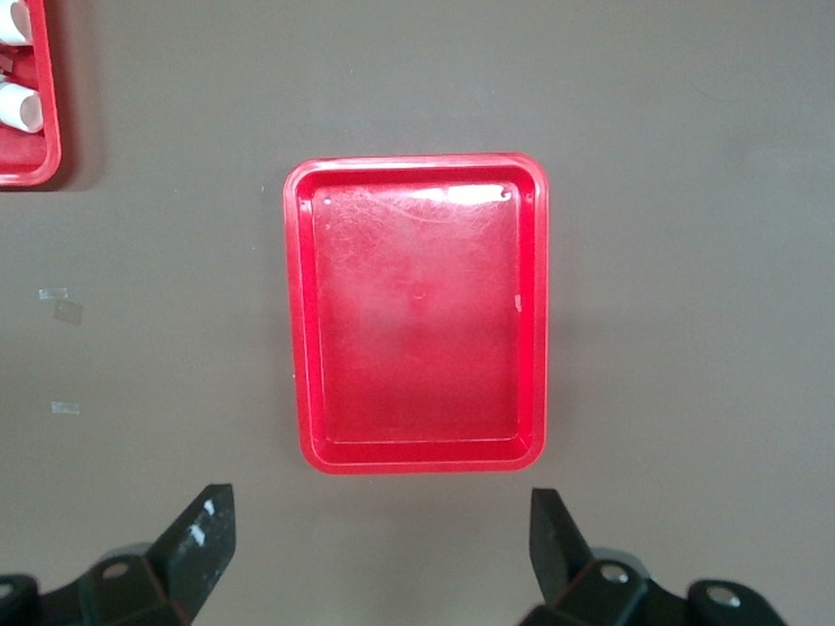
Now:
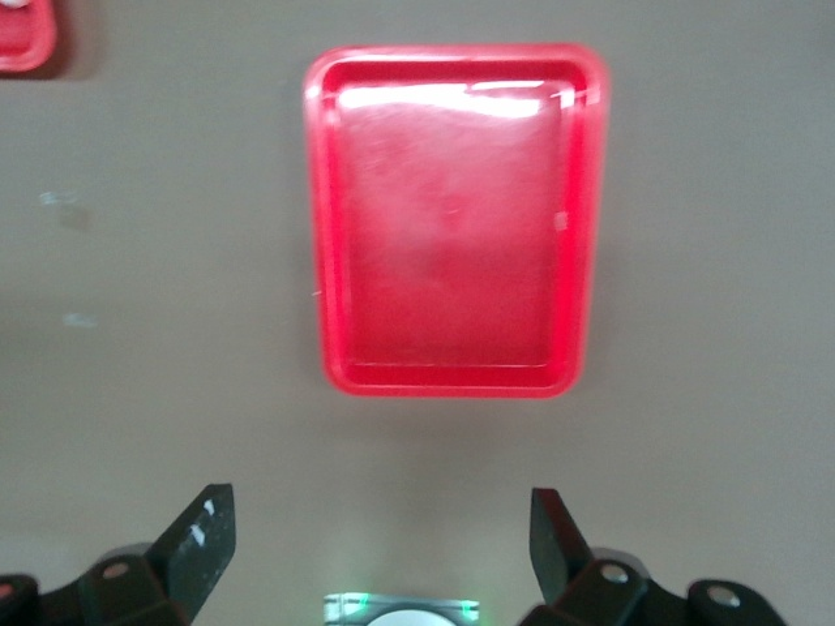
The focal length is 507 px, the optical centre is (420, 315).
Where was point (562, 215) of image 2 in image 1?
[518, 298]
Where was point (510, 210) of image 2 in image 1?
[471, 294]
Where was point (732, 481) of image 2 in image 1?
[703, 546]
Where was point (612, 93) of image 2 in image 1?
[553, 192]
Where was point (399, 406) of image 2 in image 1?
[376, 483]
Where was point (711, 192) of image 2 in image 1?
[650, 273]
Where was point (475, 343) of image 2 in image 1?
[446, 419]
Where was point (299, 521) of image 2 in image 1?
[278, 607]
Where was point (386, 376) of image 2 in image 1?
[362, 454]
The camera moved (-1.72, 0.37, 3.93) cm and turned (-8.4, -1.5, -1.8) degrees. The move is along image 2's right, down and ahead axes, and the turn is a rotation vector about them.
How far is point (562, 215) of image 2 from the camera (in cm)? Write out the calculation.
Same point in image 1: (518, 298)
Lens distortion: small
With the camera's turn undone = (518, 298) rotated by (8.4, 1.5, 1.8) degrees = (535, 226)
Shift in x = 535 - 562 = -27 px
Pixels from centre = 535 - 420 = 115 px
Depth = (focal length * move right - pixels from centre * move ahead) / shift = (507 * (-1.72) - 115 * 3.93) / (-27) = (-872.04 - 451.95) / (-27) = -1323.99 / (-27) = 49.0 cm
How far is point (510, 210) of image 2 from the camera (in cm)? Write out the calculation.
Same point in image 1: (471, 294)
Lens distortion: small
With the camera's turn undone = (471, 294) rotated by (8.4, 1.5, 1.8) degrees = (487, 220)
Shift in x = 487 - 510 = -23 px
Pixels from centre = 487 - 420 = 67 px
Depth = (focal length * move right - pixels from centre * move ahead) / shift = (507 * (-1.72) - 67 * 3.93) / (-23) = (-872.04 - 263.31) / (-23) = -1135.35 / (-23) = 49.4 cm
